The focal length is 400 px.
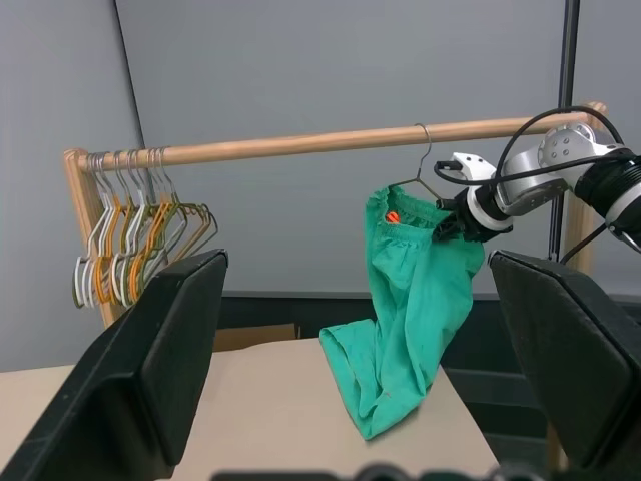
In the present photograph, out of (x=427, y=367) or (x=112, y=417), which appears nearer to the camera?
(x=112, y=417)

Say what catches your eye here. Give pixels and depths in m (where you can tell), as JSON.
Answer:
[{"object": "wooden rail", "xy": [301, 145], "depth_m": 0.570}, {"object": "teal-green shorts", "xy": [415, 292], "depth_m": 0.523}, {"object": "thin wire hanger", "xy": [413, 184]}]

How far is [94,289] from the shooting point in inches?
20.09

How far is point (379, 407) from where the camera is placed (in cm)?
45.8

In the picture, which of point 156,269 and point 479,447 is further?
point 156,269

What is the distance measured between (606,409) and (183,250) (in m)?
0.628

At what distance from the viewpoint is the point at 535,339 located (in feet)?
0.277

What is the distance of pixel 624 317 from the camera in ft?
0.220

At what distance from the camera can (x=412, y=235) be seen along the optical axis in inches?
22.55

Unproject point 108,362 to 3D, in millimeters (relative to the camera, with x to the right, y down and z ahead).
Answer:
(-33, 19, 61)

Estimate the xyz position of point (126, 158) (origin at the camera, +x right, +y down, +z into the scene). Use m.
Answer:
(-0.283, -0.121, 0.574)

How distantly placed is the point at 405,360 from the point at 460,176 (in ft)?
0.804

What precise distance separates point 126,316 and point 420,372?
46.5 cm

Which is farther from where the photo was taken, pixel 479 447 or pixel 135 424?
pixel 479 447

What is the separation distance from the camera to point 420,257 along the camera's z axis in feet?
1.789

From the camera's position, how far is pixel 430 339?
1.644 ft

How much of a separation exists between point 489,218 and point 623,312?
0.428 m

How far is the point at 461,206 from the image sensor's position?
48.9cm
